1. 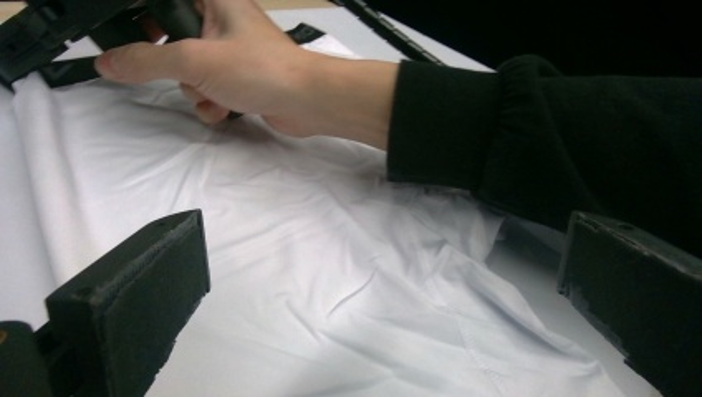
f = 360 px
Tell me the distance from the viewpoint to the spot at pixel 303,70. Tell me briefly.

I'd estimate 0.205 metres.

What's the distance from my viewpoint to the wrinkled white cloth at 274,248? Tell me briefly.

Looks like 0.189 metres.

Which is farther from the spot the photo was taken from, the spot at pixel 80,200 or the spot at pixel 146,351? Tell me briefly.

the spot at pixel 80,200

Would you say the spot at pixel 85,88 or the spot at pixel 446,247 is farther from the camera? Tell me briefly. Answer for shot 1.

The spot at pixel 85,88 sits farther back.

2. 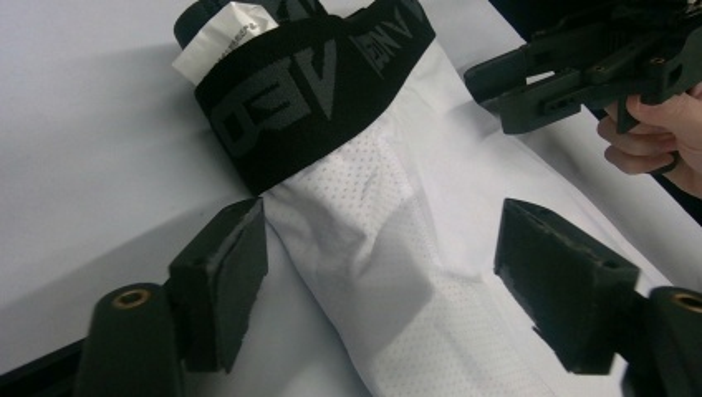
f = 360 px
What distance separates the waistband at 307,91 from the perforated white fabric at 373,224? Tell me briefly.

Approximately 0.041 metres.

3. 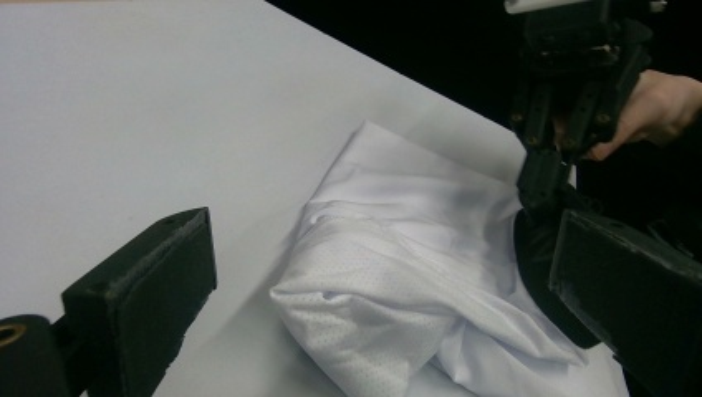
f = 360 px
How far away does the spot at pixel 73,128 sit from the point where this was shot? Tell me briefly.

Close to 0.208 metres.

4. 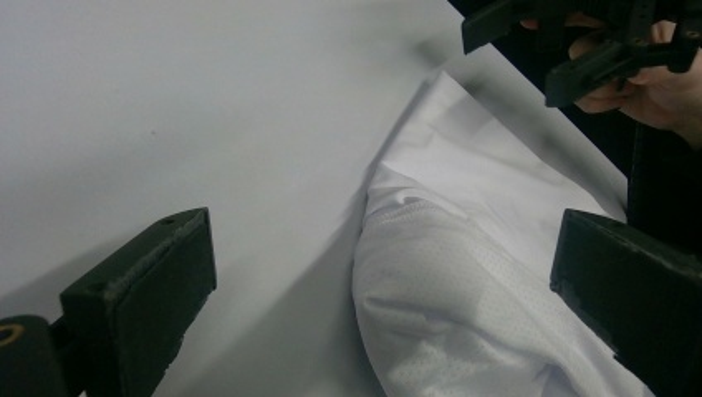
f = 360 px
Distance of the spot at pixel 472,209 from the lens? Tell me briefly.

Somewhere near 0.201 metres.

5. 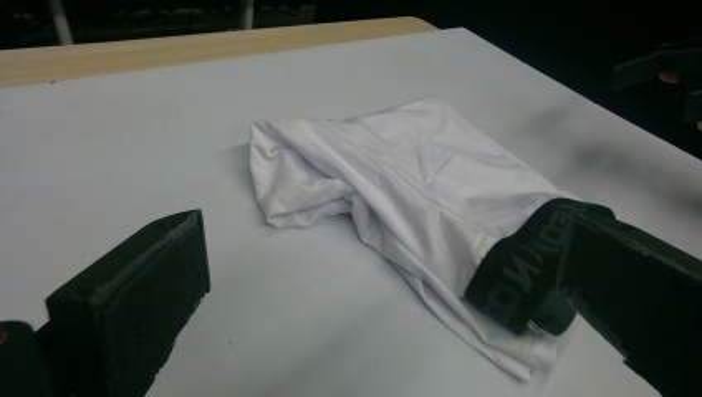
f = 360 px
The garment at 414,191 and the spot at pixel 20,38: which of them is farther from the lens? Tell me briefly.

The spot at pixel 20,38, I'd say.

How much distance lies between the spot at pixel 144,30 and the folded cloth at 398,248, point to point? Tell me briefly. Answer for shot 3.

I'd say 0.321 metres.

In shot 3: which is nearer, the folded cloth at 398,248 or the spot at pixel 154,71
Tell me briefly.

The folded cloth at 398,248 is closest.

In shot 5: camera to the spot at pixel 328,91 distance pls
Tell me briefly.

Maybe 0.358 metres.

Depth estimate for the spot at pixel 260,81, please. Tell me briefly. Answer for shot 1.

About 0.203 metres from the camera.

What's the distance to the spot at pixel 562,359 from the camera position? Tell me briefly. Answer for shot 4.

It's about 0.125 metres away.

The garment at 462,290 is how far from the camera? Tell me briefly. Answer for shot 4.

I'd estimate 0.111 metres.

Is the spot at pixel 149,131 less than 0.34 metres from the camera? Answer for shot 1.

yes

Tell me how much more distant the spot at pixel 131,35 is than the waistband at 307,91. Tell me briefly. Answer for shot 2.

Around 0.036 metres deeper.

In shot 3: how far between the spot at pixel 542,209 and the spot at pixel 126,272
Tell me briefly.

0.206 metres

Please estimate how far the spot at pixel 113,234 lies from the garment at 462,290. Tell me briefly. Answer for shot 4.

0.104 metres

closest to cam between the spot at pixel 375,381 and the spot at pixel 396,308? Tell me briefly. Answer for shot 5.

The spot at pixel 375,381 sits closer.

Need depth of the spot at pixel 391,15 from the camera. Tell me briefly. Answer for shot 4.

Roughly 0.296 metres.

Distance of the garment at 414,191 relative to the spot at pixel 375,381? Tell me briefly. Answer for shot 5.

Just about 0.131 metres.

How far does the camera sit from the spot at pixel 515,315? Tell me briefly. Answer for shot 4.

The depth is 0.117 metres.

